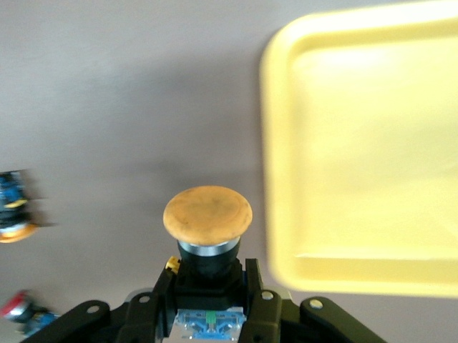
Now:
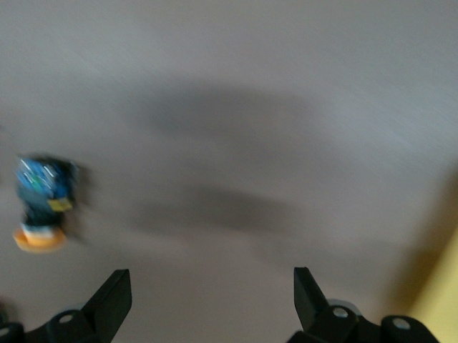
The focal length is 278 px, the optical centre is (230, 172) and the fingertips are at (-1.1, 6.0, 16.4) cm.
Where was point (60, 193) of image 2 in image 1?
[12, 196]
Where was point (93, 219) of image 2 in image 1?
[52, 206]
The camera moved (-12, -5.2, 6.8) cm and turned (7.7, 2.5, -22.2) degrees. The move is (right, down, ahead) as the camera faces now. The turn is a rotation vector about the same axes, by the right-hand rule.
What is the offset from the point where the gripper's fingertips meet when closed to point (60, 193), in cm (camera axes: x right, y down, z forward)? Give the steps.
In image 1: (12, 196)
Lens distortion: small
With the camera's turn undone = (12, 196) rotated by (-7.7, -2.5, 22.2) degrees = (-8, 144)
Parallax in x = -8 − 60 = -68 px
Pixels from centre = -8 − 230 = -238 px
Depth = (focal length × move right − pixels from centre × move ahead) / parallax = (278 × (-12) − (-238) × 6.8) / (-68) = (-3336 − (-1618.4)) / (-68) = -1717.6 / (-68) = 25.3 cm
Right of the camera ≈ -15.7 cm
Down from the camera ≈ 1.9 cm
From the fingertips = (right, down, depth) − fingertips = (-15.7, 1.9, 25.3) − (-1.1, 6.0, 16.4) = (-14.6, -4.1, 8.9) cm
Between the fingers? no
